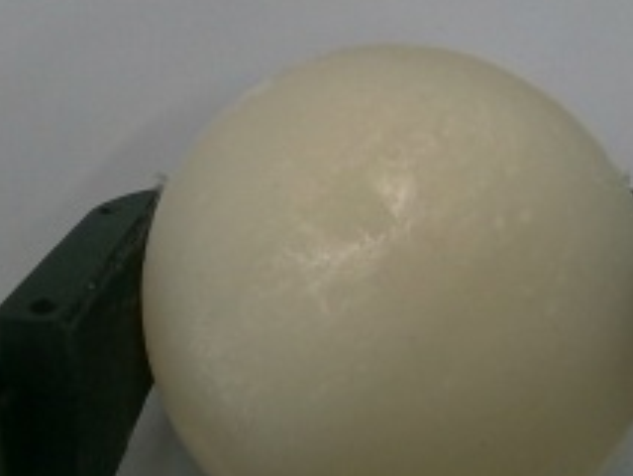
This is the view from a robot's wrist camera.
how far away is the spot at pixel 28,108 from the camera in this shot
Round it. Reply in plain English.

The distance between the camera and the spot at pixel 28,108 comes out to 5 inches.

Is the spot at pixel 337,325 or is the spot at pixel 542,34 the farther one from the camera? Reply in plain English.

Between the spot at pixel 337,325 and the spot at pixel 542,34, the greater distance from the camera belongs to the spot at pixel 542,34.

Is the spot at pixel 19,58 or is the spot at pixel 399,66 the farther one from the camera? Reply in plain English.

Depth comparison of the spot at pixel 19,58 and the spot at pixel 399,66: the farther is the spot at pixel 19,58.

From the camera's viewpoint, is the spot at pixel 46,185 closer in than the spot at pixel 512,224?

no

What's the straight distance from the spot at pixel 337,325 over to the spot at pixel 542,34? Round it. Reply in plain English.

A straight line from the spot at pixel 337,325 to the spot at pixel 542,34 would be 4 inches long.

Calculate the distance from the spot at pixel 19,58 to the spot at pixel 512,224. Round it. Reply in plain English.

As the crow flies, the spot at pixel 19,58 to the spot at pixel 512,224 is 4 inches.

